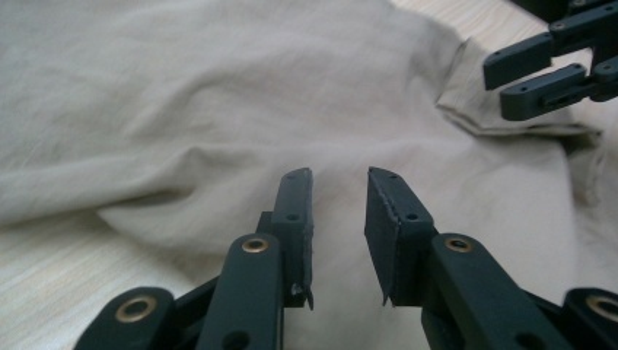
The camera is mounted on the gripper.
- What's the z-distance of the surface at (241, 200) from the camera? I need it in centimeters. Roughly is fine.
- Roughly 13 centimeters from the viewpoint.
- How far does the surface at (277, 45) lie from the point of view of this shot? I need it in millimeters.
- Depth: 192 millimeters.
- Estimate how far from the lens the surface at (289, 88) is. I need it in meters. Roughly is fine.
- Looks like 0.18 meters.
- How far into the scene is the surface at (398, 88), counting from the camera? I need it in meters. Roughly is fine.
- I'd estimate 0.22 meters.
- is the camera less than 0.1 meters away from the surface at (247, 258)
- yes
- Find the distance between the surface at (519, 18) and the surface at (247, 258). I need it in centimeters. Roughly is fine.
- The distance is about 47 centimeters.
